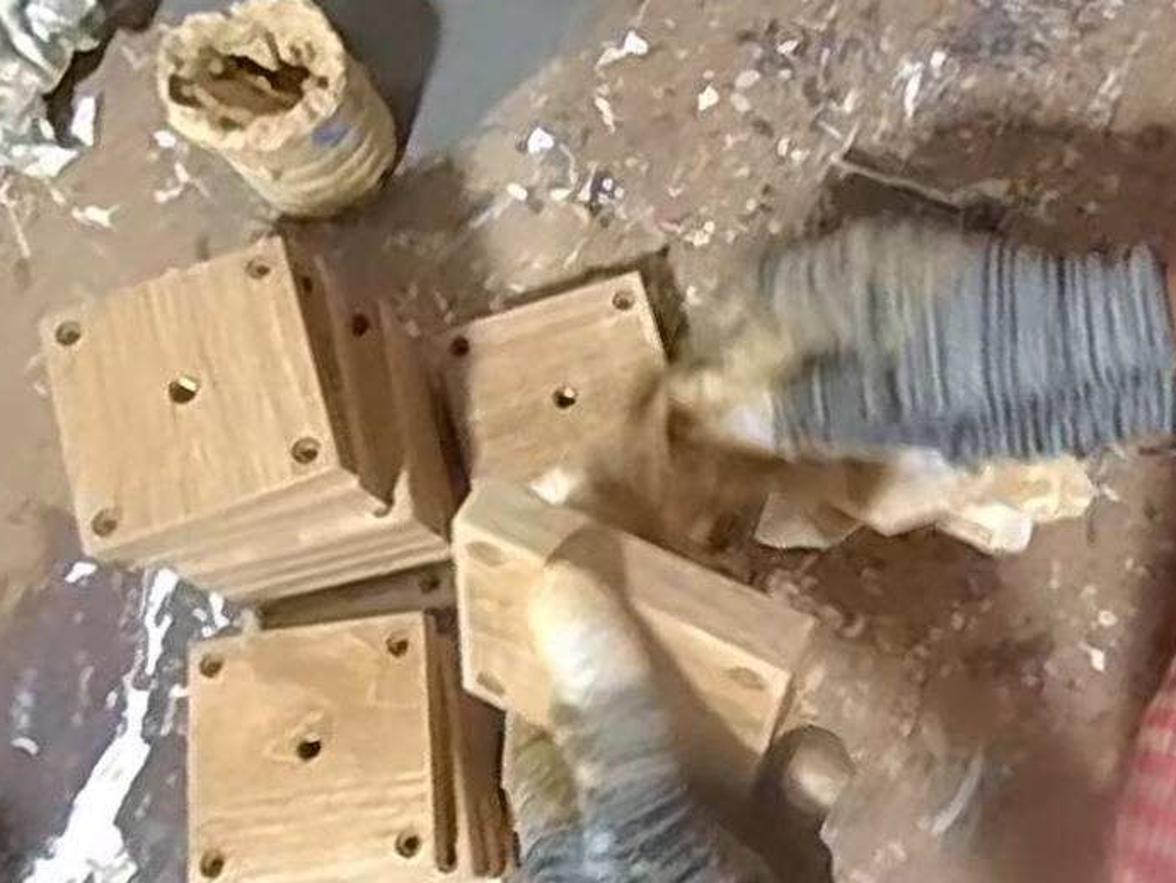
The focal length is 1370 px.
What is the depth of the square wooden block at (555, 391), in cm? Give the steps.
Endpoints: (456, 418), (665, 343)
True size ~ 8.3 cm
Size in pixels = sqrt((665 - 456)**2 + (418 - 343)**2) = 222 px
Distance from the camera = focal length * true size / size in pixels = 1370 * 8.3 / 222 = 51.2 cm
